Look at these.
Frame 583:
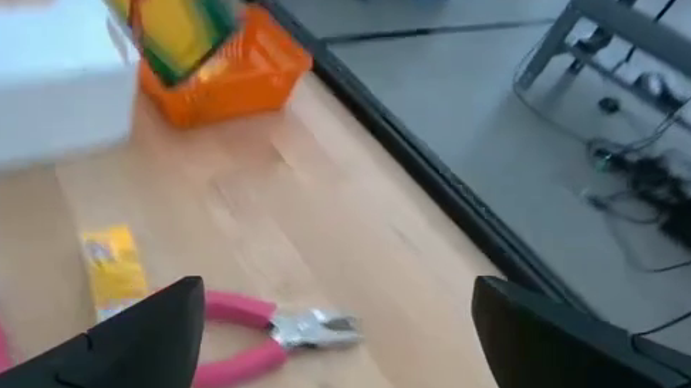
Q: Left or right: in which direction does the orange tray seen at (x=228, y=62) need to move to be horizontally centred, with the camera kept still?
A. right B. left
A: A. right
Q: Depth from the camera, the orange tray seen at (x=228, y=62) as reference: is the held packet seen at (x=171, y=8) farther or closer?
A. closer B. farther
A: A. closer
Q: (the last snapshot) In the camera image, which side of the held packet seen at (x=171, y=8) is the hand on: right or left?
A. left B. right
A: B. right
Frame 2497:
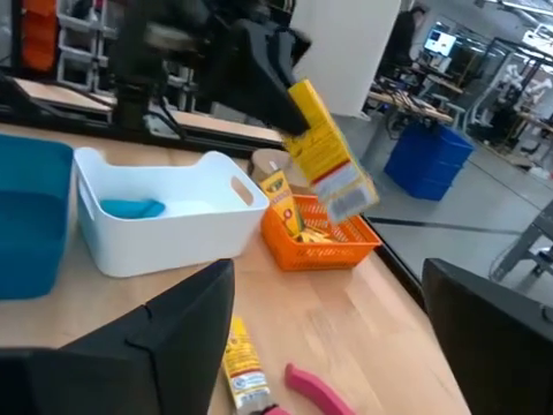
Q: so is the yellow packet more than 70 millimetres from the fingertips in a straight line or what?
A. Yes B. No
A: A. Yes
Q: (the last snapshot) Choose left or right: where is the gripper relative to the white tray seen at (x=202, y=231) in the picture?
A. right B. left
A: A. right
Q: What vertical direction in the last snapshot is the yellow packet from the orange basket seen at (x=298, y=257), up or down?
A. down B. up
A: B. up
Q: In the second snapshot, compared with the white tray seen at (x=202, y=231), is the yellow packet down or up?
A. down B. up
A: B. up
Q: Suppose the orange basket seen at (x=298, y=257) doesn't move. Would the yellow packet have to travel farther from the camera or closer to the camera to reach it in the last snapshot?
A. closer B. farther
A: B. farther
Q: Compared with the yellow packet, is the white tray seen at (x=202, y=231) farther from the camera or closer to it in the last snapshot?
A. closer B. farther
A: B. farther
